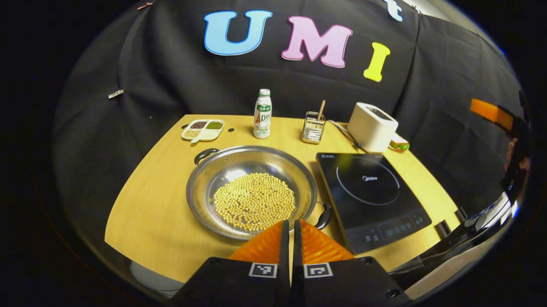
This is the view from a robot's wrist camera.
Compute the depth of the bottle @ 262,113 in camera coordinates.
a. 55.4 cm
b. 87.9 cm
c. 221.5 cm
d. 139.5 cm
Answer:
a
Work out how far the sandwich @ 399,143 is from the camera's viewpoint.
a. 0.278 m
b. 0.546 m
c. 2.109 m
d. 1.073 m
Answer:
b
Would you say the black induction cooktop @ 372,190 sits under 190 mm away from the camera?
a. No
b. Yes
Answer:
a
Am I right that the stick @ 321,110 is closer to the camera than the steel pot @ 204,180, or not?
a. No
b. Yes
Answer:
a
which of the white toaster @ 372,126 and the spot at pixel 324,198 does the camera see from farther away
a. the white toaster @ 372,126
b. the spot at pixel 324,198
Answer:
a
